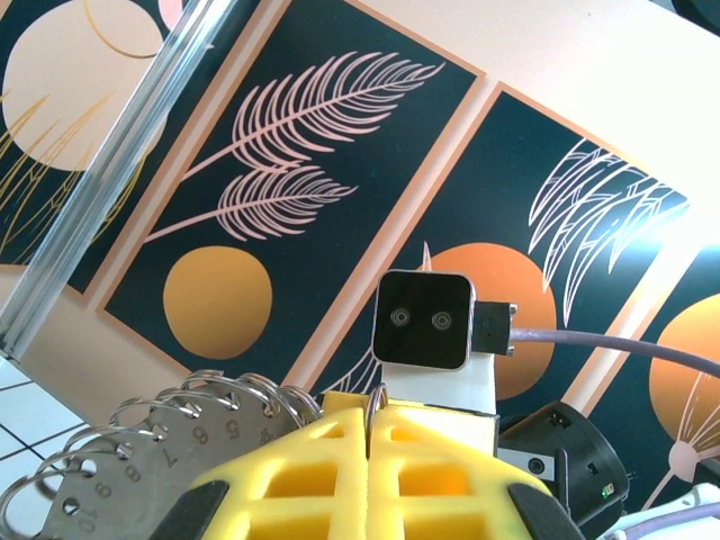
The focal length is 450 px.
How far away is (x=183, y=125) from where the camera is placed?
0.700 metres

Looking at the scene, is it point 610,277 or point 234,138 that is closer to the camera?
point 610,277

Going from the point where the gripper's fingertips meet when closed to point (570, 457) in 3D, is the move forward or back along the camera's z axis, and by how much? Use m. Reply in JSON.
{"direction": "forward", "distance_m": 0.128}

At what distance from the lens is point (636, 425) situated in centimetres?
61.8

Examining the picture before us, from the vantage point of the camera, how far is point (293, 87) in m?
0.679

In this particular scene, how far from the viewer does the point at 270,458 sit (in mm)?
71

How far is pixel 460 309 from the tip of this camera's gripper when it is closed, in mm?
106

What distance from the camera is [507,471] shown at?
67mm

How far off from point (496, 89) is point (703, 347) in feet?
1.515

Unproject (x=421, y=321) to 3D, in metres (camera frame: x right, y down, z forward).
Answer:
(0.027, 0.021, 0.193)

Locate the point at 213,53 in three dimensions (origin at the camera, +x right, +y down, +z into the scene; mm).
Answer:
(-227, -344, 694)

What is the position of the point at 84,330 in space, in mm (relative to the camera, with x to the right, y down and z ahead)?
(-443, 94, 716)

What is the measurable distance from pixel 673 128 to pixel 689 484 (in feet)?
1.616

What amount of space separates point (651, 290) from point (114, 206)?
2.690ft

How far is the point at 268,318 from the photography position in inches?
26.85

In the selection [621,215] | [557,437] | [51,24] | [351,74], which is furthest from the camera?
[351,74]

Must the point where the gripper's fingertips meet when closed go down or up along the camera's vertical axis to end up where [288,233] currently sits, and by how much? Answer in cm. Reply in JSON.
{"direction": "up", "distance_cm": 9.4}

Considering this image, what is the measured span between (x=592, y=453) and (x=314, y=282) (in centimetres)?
49.5

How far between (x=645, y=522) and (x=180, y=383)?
61.7cm

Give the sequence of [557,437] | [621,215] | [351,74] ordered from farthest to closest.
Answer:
[351,74]
[621,215]
[557,437]

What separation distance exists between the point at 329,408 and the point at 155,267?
0.660 m

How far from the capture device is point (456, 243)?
0.649 meters

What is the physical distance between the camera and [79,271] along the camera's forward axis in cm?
71.8

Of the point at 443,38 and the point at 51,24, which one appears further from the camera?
the point at 443,38

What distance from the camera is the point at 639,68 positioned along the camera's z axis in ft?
2.025

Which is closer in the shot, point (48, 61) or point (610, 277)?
point (48, 61)

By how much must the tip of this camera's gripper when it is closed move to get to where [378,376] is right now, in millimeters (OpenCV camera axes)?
(29, 120, 568)
